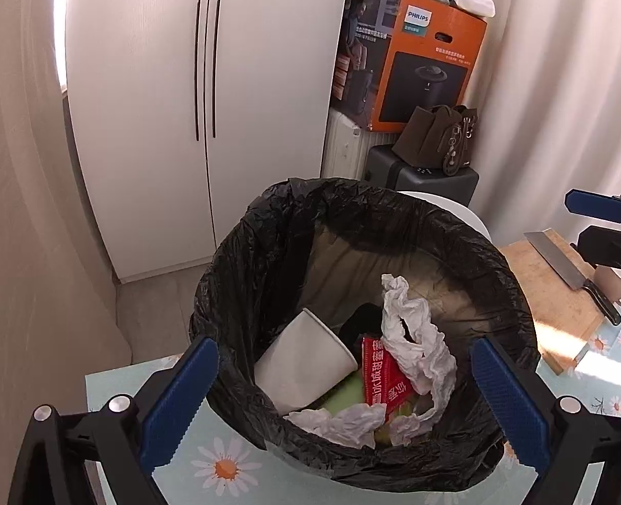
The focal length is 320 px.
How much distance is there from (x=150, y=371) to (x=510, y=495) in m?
0.438

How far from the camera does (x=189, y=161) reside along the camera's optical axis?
109.2 cm

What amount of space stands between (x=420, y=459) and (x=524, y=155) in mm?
1121

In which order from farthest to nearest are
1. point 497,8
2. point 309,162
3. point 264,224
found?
point 309,162 → point 497,8 → point 264,224

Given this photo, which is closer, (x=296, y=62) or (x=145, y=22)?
(x=145, y=22)

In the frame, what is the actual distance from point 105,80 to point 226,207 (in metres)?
0.728

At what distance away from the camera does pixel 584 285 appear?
1.472ft

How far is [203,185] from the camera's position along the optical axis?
3.883 ft

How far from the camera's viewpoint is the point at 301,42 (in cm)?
95.4

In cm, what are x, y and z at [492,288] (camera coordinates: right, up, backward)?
(15.7, -3.2, -24.0)

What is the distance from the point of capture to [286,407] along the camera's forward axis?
0.842ft

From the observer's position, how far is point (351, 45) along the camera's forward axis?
0.988 metres

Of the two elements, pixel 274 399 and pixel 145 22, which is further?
pixel 145 22

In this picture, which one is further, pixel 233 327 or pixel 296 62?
pixel 296 62

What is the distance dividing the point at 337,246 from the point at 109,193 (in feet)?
3.528

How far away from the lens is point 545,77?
0.702m

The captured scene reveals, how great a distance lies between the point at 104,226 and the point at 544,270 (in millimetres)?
1427

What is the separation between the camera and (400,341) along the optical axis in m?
0.264

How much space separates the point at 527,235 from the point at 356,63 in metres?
0.845

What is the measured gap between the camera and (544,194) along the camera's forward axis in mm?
852

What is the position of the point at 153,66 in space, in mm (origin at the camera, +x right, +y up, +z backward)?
(-526, 594, -804)

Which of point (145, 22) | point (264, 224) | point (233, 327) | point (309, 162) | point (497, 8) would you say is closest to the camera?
point (233, 327)

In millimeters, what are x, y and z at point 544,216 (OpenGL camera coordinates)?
(821, 127, -885)
